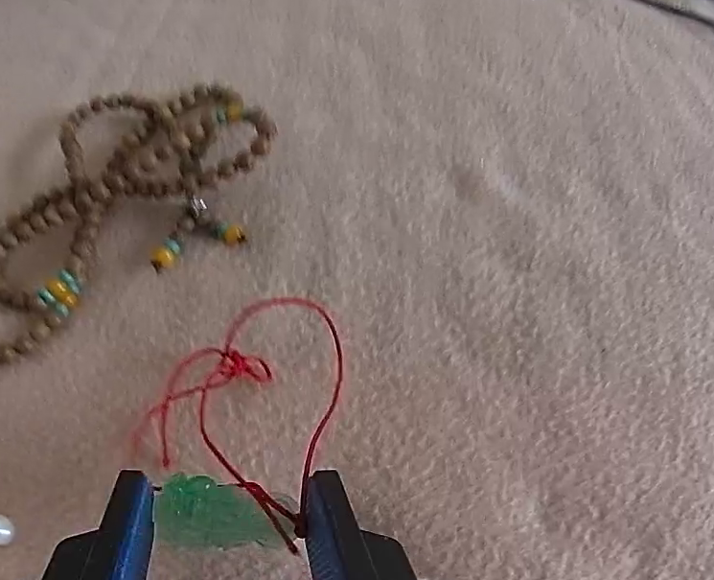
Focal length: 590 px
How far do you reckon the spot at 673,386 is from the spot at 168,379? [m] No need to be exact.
0.16 m
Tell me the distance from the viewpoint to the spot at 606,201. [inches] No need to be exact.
8 in
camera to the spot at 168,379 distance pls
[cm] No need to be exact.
16 cm
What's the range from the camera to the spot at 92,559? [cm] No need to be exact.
8 cm
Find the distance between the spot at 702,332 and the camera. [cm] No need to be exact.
18 cm
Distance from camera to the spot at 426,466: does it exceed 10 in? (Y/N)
N
